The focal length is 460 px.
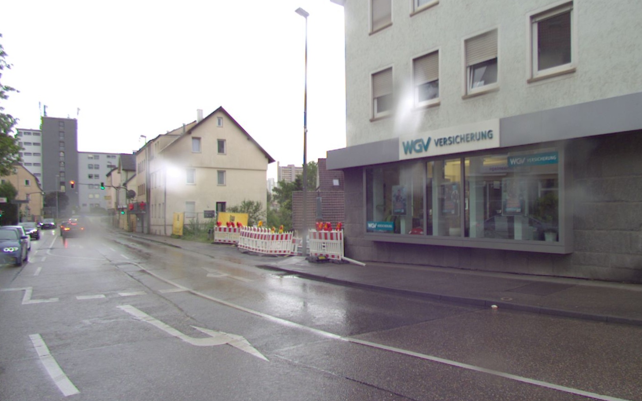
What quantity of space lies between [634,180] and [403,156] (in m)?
5.80

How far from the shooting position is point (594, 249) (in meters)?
9.15

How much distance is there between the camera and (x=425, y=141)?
481 inches

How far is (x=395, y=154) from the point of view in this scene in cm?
1325

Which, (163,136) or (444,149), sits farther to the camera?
(163,136)

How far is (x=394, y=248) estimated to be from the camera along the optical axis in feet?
46.3

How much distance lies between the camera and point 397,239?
13526 millimetres

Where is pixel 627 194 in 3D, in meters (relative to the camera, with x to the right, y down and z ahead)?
(6.02, -0.12, 8.66)

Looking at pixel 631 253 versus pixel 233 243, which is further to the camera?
pixel 233 243

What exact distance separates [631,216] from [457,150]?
13.4 feet

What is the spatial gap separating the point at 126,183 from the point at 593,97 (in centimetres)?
6754

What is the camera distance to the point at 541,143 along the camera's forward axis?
9784mm

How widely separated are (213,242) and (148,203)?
25.6 metres

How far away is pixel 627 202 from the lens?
8.65 metres

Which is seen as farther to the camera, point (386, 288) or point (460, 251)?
point (460, 251)

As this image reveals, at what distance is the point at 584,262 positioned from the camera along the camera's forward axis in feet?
30.5

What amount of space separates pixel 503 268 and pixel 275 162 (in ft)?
120

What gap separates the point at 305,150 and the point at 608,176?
12.3m

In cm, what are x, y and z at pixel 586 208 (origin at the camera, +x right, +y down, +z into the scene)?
(557, 16, 926)

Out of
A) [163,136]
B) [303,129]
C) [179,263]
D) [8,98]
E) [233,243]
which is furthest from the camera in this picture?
[163,136]

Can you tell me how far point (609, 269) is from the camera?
8.96m

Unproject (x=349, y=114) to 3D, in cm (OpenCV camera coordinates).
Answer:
(100, -292, 1605)

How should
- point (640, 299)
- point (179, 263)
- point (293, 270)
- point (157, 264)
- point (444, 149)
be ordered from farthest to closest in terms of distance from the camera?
point (157, 264), point (179, 263), point (293, 270), point (444, 149), point (640, 299)
